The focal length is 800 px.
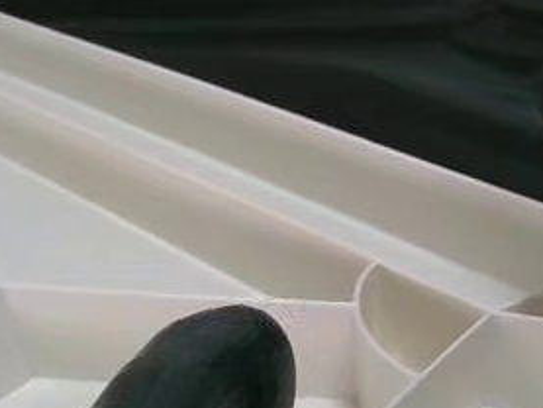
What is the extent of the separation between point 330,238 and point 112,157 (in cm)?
9.8

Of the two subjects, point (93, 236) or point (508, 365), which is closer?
point (508, 365)

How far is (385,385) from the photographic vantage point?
16.3 cm

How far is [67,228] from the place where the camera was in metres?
0.271

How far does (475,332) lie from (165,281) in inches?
4.20

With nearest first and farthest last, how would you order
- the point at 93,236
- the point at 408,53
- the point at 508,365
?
the point at 508,365
the point at 93,236
the point at 408,53

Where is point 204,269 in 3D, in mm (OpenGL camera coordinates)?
(-19, -20, -240)

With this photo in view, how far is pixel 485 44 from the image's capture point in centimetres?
38.1

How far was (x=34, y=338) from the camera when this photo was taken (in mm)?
193

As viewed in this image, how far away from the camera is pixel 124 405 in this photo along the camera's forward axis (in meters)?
0.072

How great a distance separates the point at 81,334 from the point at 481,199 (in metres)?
0.108

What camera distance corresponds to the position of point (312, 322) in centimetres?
17.6

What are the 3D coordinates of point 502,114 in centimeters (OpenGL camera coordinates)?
(9.3, 3.6, -31.4)

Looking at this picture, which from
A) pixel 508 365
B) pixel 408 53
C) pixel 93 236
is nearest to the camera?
pixel 508 365

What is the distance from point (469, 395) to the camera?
16.1 cm

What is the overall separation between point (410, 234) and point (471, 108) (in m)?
0.113

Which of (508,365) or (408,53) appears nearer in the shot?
(508,365)

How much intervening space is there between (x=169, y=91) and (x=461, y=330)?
171 millimetres

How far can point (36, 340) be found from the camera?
19.3 centimetres

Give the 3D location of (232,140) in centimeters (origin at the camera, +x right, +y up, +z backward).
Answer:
(-1.3, 2.2, -28.5)

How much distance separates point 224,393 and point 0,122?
0.863 feet

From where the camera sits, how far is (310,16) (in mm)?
424
